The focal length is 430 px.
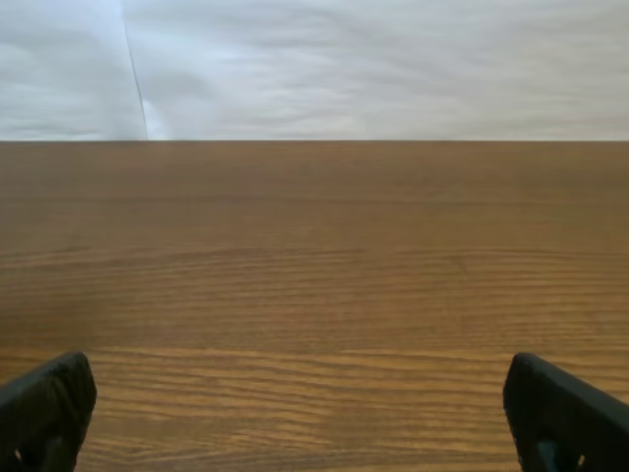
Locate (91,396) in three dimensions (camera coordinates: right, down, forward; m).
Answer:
(-0.053, 0.038, 0.098)

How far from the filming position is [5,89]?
0.572 m

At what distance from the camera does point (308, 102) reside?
58.0cm

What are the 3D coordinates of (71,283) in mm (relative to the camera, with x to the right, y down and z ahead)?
(-209, 41, 358)

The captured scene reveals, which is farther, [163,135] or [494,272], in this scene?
[163,135]

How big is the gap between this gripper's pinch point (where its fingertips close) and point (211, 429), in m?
0.186

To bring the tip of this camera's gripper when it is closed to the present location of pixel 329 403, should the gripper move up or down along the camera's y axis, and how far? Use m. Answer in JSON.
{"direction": "down", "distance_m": 0.074}

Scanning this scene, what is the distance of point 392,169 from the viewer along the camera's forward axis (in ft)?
1.764

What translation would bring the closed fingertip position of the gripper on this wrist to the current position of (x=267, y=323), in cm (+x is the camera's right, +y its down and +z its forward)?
(-3.2, 3.5, 22.7)

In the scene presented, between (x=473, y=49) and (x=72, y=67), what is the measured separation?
0.518 meters

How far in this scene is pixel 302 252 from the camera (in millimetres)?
400

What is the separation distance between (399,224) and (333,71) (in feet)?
0.788

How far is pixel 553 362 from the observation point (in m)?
0.300

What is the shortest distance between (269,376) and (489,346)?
158mm

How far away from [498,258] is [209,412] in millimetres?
281

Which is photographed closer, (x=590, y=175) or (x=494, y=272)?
(x=494, y=272)

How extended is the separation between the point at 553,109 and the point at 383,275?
394 millimetres

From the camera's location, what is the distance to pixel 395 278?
37.0 cm

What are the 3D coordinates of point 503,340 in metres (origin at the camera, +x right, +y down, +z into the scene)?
(0.137, 0.076, 0.316)

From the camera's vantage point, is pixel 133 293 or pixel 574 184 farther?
pixel 574 184

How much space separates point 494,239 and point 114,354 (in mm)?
348

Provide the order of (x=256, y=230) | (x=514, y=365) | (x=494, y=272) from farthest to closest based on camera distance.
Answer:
(x=256, y=230) > (x=494, y=272) > (x=514, y=365)

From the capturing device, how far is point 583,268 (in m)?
0.386

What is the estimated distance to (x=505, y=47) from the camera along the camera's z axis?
0.540 metres

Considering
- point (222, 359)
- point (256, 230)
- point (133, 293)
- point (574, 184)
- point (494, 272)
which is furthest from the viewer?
point (574, 184)

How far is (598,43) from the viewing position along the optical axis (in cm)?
53.9

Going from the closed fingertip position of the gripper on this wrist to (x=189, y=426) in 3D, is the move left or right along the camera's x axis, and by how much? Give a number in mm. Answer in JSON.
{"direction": "left", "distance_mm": 72}
